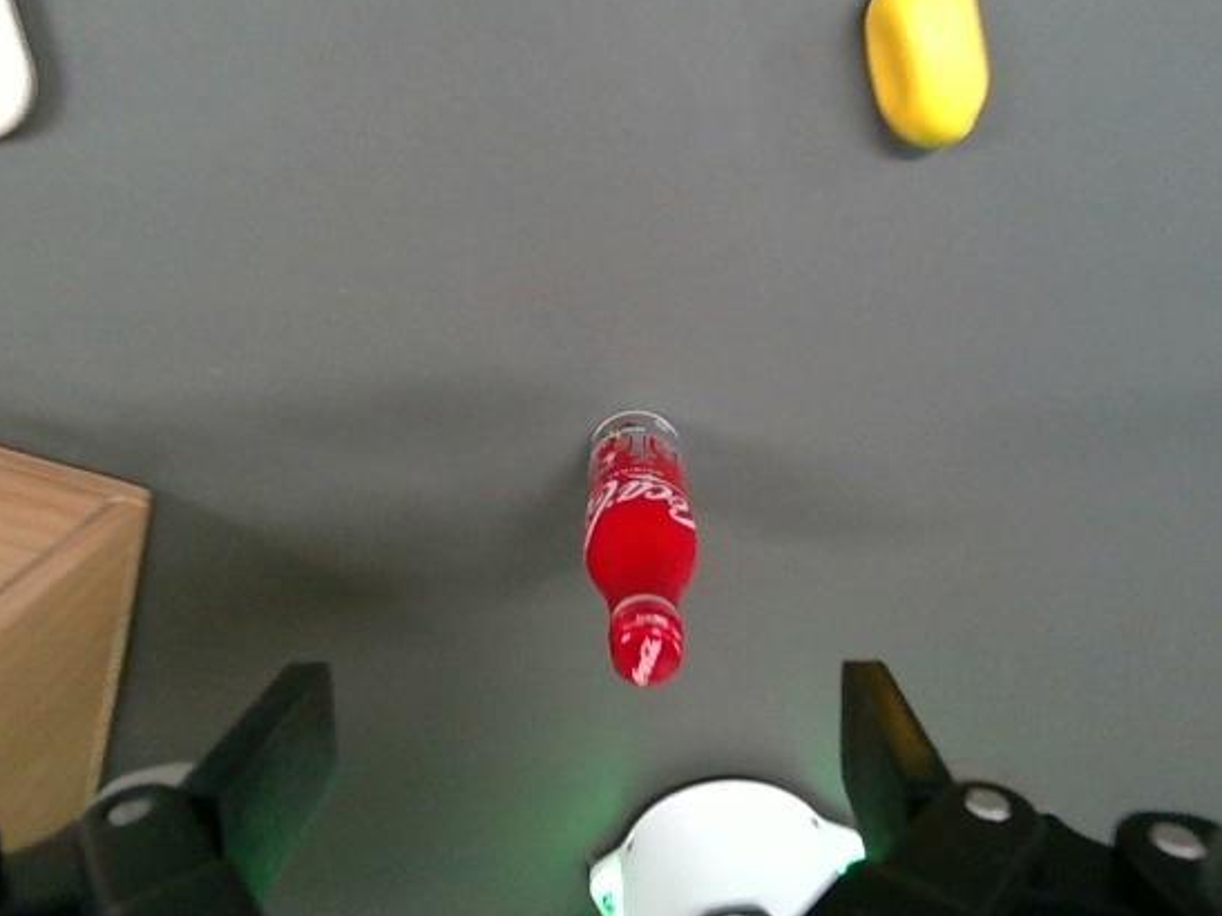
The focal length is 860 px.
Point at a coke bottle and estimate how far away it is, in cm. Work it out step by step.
Location: (637, 544)
Opposite edges: (584, 548), (695, 548)
Apparent size = 695 − 584 = 111 px
Real size ≈ 4.7 cm
Depth = focal length × real size ÷ apparent size = 860 × 4.7 ÷ 111 = 36.4 cm
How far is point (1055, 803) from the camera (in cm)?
58.6
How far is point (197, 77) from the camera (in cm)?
41.1
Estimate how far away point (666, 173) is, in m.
0.44
